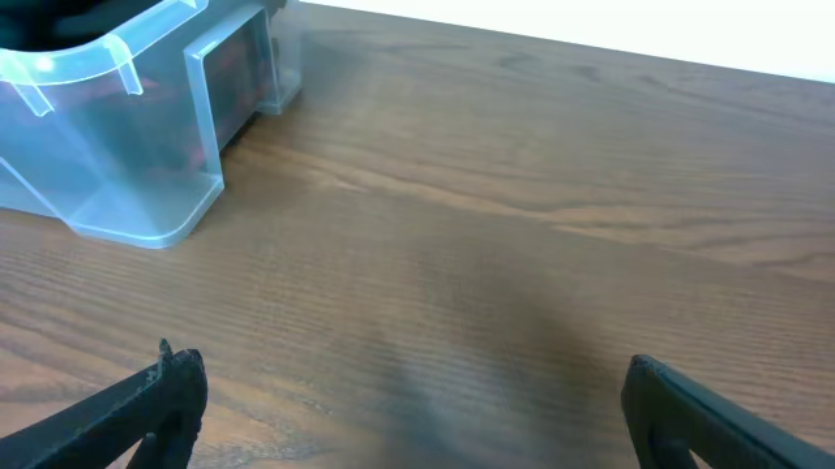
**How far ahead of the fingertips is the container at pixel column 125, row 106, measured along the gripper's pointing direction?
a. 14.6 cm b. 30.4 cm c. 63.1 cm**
a

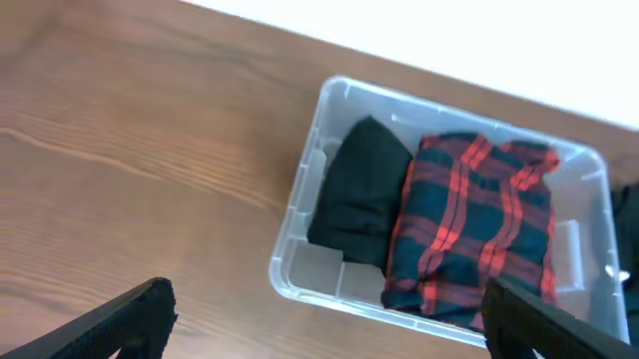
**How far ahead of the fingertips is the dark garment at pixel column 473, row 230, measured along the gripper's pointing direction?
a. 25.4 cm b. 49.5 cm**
a

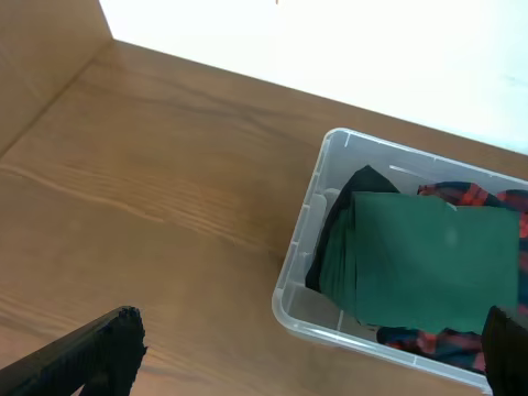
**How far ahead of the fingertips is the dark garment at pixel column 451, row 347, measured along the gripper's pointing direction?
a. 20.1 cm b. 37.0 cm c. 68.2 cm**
a

